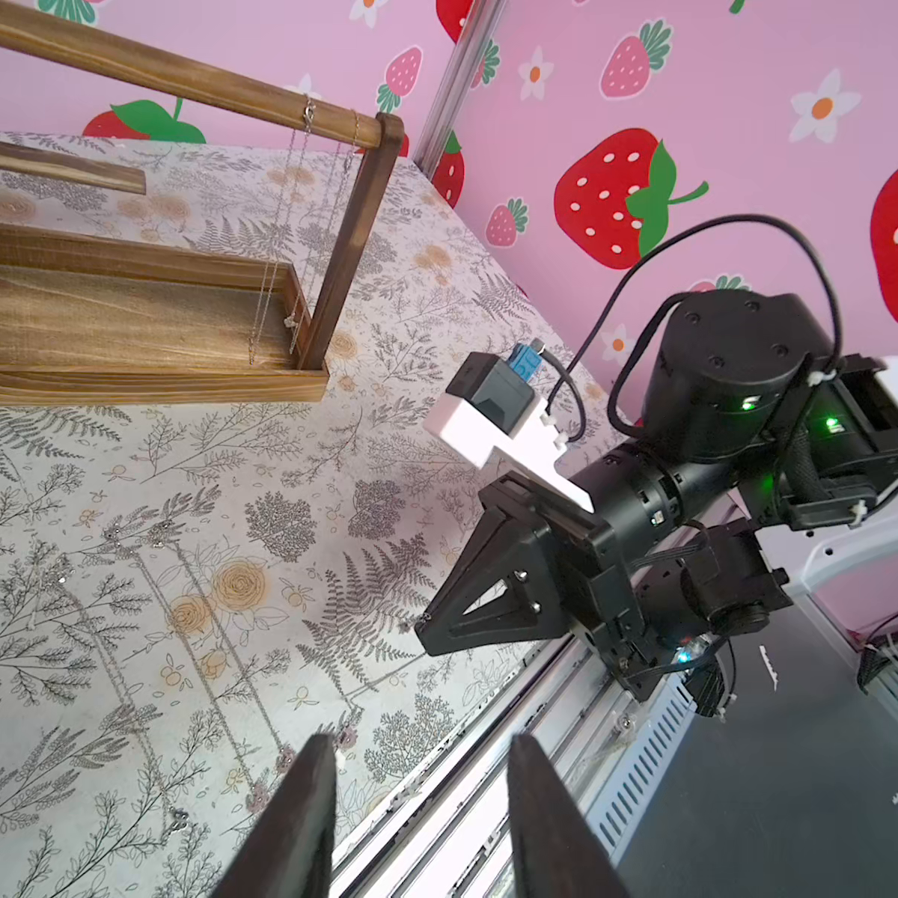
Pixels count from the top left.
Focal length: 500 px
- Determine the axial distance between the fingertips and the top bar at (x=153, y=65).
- 262 millimeters
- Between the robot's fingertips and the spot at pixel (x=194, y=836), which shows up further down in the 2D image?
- the spot at pixel (x=194, y=836)
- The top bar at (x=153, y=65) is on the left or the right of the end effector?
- left
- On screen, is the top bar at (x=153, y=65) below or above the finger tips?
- above
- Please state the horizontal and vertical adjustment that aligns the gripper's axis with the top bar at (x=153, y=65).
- left: 147 millimeters, up: 145 millimeters
